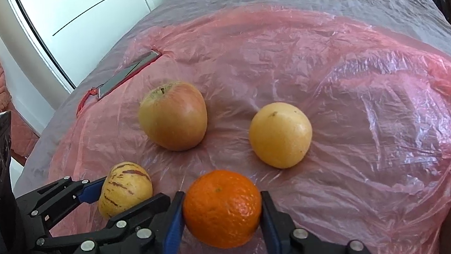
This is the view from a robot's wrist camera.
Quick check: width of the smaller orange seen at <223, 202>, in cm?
~4.2 centimetres
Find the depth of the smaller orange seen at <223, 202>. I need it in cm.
~9.5 centimetres
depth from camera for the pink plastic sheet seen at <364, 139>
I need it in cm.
~13.0 centimetres
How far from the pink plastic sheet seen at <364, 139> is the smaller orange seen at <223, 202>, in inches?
~5.0 inches
